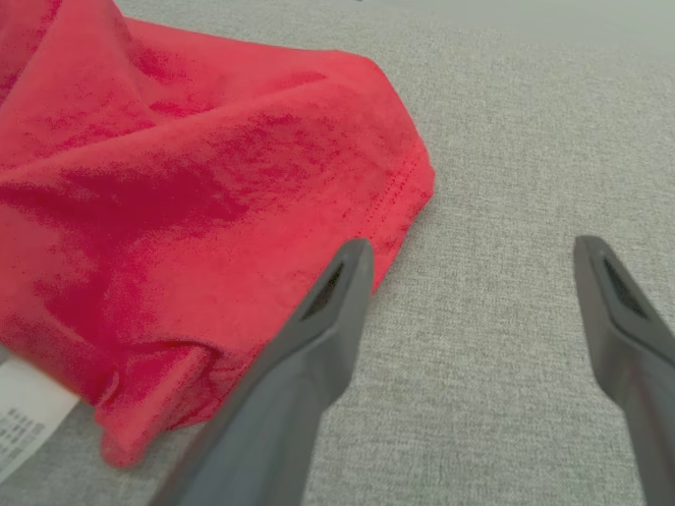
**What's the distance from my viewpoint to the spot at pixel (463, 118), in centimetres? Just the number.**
25.9

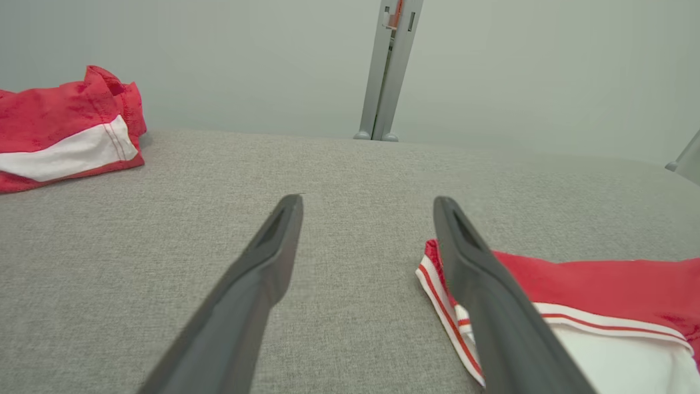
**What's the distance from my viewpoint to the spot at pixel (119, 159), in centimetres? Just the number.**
29.5

